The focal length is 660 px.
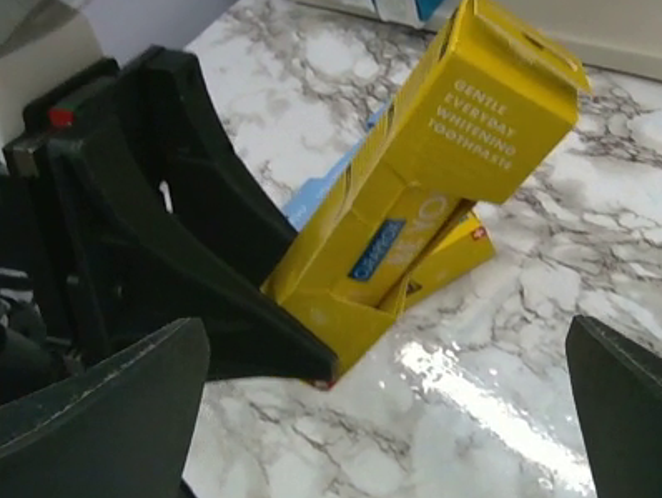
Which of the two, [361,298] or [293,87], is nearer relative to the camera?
[361,298]

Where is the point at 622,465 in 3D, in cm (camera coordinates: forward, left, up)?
(10.6, -5.0, -3.7)

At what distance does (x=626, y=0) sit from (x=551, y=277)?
0.808ft

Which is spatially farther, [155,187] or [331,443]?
[331,443]

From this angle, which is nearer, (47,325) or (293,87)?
(47,325)

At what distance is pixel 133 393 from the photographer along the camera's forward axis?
116 mm

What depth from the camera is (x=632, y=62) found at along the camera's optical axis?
0.470 m

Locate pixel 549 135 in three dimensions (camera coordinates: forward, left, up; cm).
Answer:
(15.9, -5.5, 2.9)

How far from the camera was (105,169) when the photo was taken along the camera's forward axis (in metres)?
0.203

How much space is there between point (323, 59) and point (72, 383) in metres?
0.588

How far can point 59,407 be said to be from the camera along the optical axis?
0.100 meters

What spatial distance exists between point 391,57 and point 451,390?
34.2 cm

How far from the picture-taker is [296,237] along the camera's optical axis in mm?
244

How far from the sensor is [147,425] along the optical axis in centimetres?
12.1

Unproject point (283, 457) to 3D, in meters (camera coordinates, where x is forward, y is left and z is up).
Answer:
(0.437, 0.030, -0.137)

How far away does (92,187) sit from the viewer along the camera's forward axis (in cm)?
20.0

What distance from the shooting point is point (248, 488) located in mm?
434

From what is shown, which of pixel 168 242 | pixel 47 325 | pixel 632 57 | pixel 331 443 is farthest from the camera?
pixel 632 57

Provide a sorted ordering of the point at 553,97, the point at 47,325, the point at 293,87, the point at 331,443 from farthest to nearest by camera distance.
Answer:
the point at 293,87 → the point at 331,443 → the point at 47,325 → the point at 553,97

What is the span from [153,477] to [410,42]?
0.561 m

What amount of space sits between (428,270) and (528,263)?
69 mm

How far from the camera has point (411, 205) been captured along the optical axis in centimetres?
19.2

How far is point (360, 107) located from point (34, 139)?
1.375ft
